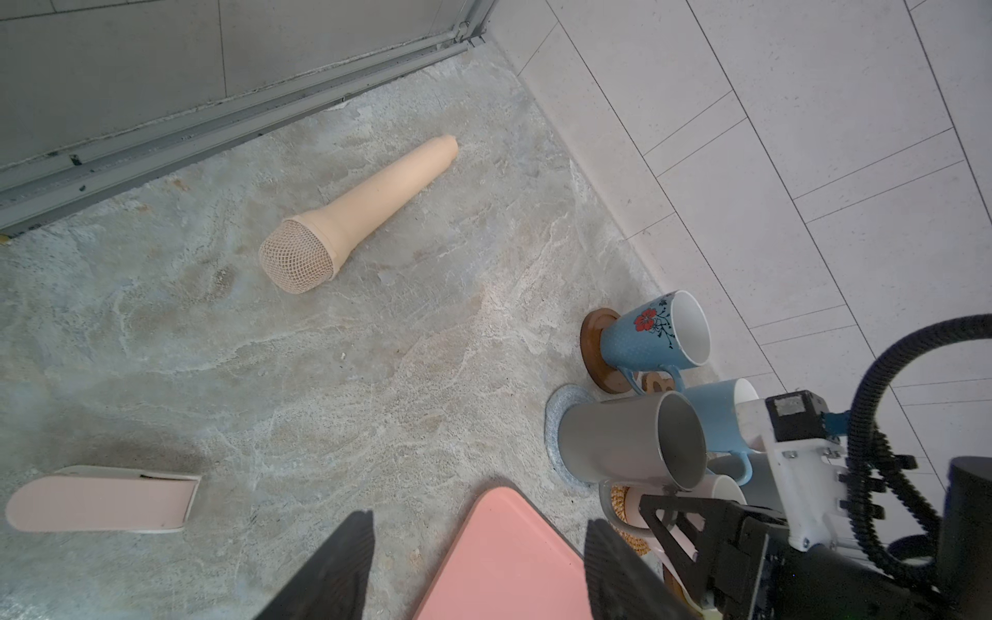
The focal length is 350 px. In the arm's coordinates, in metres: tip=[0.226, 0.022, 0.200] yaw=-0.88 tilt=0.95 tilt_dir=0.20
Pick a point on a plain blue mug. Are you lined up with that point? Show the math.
Plain blue mug: pixel (719, 414)
Spot straight below the gripper: (319, 487)
Gap right in the picture ≈ 0.417 m
Gap up in the picture ≈ 0.063 m
Picture right, in the arm's axes = (cos(yaw), sin(yaw)) = (cos(-0.88), sin(-0.88)) = (0.637, -0.771)
Picture up, in the arm's axes = (-sin(yaw), cos(yaw)) = (0.771, 0.637)
Move = gap right × picture right + gap up × picture up = 0.417 × (0.637, -0.771) + 0.063 × (0.771, 0.637) = (0.314, -0.281) m
New position = tip + move = (0.226, 0.022) + (0.314, -0.281) = (0.540, -0.259) m
Length of the move = √(0.314² + (-0.281)²) = 0.421 m
Lined up (within 0.02 m)? 0.421 ≥ 0.02, so no
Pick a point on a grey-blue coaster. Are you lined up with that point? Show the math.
Grey-blue coaster: pixel (553, 429)
Spot straight below the gripper: (319, 487)
Gap right in the picture ≈ 0.232 m
Gap up in the picture ≈ 0.045 m
Picture right, in the arm's axes = (cos(yaw), sin(yaw)) = (cos(-0.88), sin(-0.88)) = (0.637, -0.771)
Picture up, in the arm's axes = (-sin(yaw), cos(yaw)) = (0.771, 0.637)
Move = gap right × picture right + gap up × picture up = 0.232 × (0.637, -0.771) + 0.045 × (0.771, 0.637) = (0.182, -0.150) m
New position = tip + move = (0.226, 0.022) + (0.182, -0.150) = (0.408, -0.128) m
Length of the move = √(0.182² + (-0.150)²) = 0.236 m
Lined up (within 0.02 m)? 0.236 ≥ 0.02, so no
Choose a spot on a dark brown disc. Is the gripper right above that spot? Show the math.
Dark brown disc: pixel (593, 344)
Spot straight below the gripper: (319, 487)
Gap right in the picture ≈ 0.306 m
Gap up in the picture ≈ 0.147 m
Picture right, in the arm's axes = (cos(yaw), sin(yaw)) = (cos(-0.88), sin(-0.88)) = (0.637, -0.771)
Picture up, in the arm's axes = (-sin(yaw), cos(yaw)) = (0.771, 0.637)
Move = gap right × picture right + gap up × picture up = 0.306 × (0.637, -0.771) + 0.147 × (0.771, 0.637) = (0.308, -0.142) m
New position = tip + move = (0.226, 0.022) + (0.308, -0.142) = (0.534, -0.120) m
Length of the move = √(0.308² + (-0.142)²) = 0.339 m
Lined up (within 0.02 m)? 0.339 ≥ 0.02, so no
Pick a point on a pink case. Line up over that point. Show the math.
Pink case: pixel (102, 504)
Spot straight below the gripper: (319, 487)
Gap right in the picture ≈ -0.107 m
Gap up in the picture ≈ -0.001 m
Picture right, in the arm's axes = (cos(yaw), sin(yaw)) = (cos(-0.88), sin(-0.88)) = (0.637, -0.771)
Picture up, in the arm's axes = (-sin(yaw), cos(yaw)) = (0.771, 0.637)
Move = gap right × picture right + gap up × picture up = -0.107 × (0.637, -0.771) + (-0.001) × (0.771, 0.637) = (-0.069, 0.082) m
New position = tip + move = (0.226, 0.022) + (-0.069, 0.082) = (0.157, 0.104) m
Length of the move = √((-0.069)² + 0.082²) = 0.107 m
Lined up already (within 0.02 m)? 0.107 ≥ 0.02, so no
